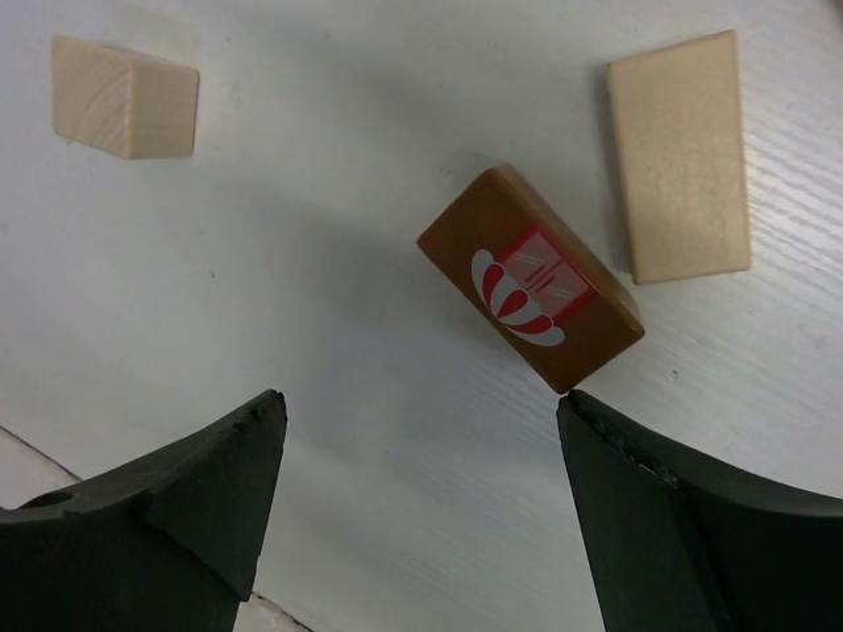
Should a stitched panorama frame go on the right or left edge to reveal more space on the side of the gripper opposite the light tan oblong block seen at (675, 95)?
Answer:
left
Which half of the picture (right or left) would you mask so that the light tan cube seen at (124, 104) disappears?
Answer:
left
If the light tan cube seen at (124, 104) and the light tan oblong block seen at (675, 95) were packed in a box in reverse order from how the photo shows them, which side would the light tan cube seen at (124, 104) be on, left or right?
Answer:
right
